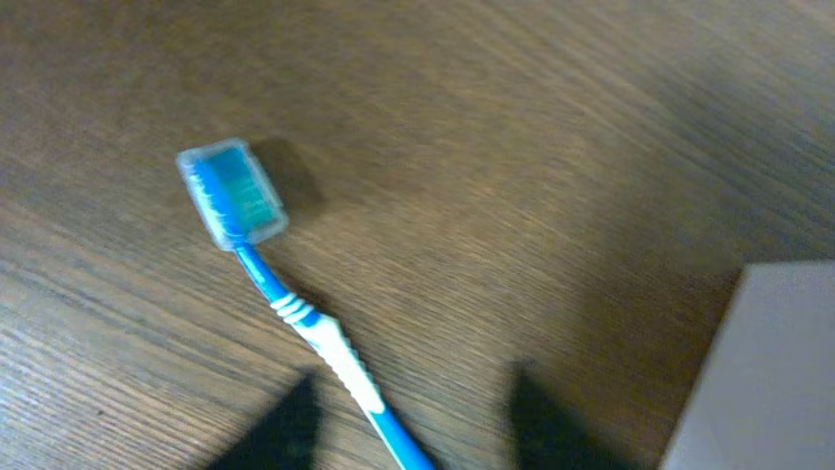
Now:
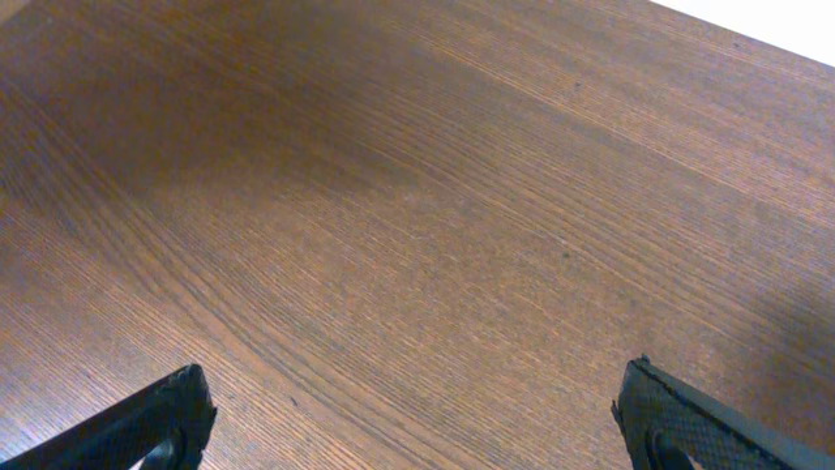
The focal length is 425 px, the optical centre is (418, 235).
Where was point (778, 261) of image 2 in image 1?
[684, 24]
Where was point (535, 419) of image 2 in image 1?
[317, 246]
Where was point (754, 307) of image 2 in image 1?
[646, 85]
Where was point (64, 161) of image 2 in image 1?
out of view
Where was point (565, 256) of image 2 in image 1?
[384, 0]
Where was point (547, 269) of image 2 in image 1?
[352, 19]
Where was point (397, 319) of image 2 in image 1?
[81, 94]
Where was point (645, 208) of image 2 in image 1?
out of view
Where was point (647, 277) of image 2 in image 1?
[507, 37]
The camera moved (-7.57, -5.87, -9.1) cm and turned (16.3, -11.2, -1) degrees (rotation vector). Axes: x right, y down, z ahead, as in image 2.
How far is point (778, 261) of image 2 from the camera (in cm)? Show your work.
Match in image 1: (684, 24)
Lens distortion: small
Corrected for the turn = (684, 24) rotated by (-16.3, 11.2, 1) degrees = (784, 145)
Shift in y = 145 - 261 = -116 px
Pixels from centre = 145 - 235 = -90 px
Depth = (focal length * move down - pixels from centre * move ahead) / shift = (425 * (-5.87) - (-90) * (-9.1)) / (-116) = (-2494.75 - 819) / (-116) = -3313.75 / (-116) = 28.6 cm
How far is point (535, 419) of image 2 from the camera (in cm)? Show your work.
Match in image 1: (317, 246)
Lens distortion: small
Corrected for the turn = (317, 246) rotated by (-16.3, 11.2, 1) degrees = (398, 369)
Shift in x = 398 - 535 = -137 px
Pixels from centre = 398 - 418 = -20 px
Depth = (focal length * move right - pixels from centre * move ahead) / shift = (425 * (-7.57) - (-20) * (-9.1)) / (-137) = (-3217.25 - 182) / (-137) = -3399.25 / (-137) = 24.8 cm
